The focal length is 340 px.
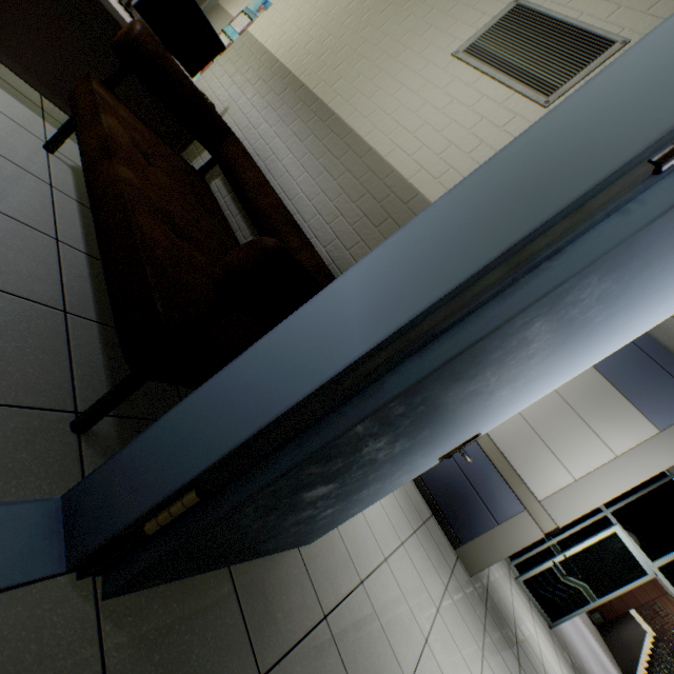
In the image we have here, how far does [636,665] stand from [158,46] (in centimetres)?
2010

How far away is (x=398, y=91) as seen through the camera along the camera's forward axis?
213 centimetres

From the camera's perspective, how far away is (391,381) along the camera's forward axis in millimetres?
755

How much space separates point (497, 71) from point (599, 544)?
730 cm

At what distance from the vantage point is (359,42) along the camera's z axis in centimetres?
243

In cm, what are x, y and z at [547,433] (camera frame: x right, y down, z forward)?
(251, 115, 402)

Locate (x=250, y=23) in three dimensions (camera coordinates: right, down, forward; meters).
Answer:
(-0.81, -2.94, 3.16)

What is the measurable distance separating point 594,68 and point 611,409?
3.60 m

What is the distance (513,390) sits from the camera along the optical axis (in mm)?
1177

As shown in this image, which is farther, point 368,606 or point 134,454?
point 368,606

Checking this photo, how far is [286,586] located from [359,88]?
2926 mm

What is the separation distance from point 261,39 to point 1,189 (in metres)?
2.60

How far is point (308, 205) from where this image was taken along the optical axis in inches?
84.8

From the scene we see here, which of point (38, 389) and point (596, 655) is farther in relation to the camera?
point (596, 655)

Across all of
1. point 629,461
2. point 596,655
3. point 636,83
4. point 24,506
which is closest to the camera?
point 636,83

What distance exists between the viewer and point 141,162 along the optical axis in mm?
1688

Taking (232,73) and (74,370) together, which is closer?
(74,370)

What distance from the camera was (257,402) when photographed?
0.79 meters

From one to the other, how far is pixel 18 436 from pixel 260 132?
8.18 feet

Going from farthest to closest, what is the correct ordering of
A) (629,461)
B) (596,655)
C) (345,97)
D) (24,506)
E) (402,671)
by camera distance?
(596,655) → (629,461) → (345,97) → (402,671) → (24,506)

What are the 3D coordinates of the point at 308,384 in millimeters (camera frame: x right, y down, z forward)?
(-64, 106, 748)

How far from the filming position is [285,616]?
4.58 ft

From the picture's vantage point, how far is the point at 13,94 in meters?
2.19
